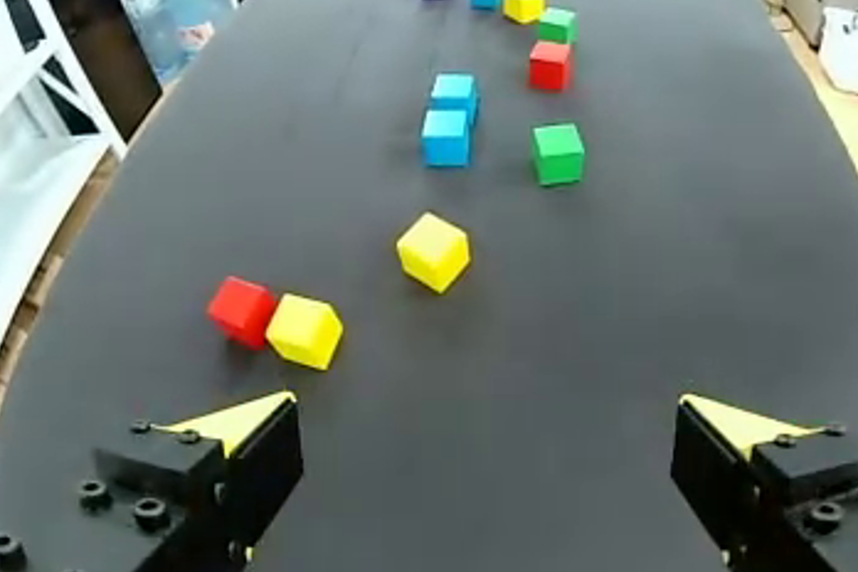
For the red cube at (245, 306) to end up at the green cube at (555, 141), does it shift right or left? right
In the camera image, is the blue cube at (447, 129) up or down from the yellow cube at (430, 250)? up
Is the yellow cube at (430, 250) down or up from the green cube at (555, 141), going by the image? down
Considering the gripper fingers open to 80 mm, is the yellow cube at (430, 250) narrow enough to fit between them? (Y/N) Y
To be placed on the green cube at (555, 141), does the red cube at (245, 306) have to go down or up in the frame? up
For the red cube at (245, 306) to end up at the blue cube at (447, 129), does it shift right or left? right
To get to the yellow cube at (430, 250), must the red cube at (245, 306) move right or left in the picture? right
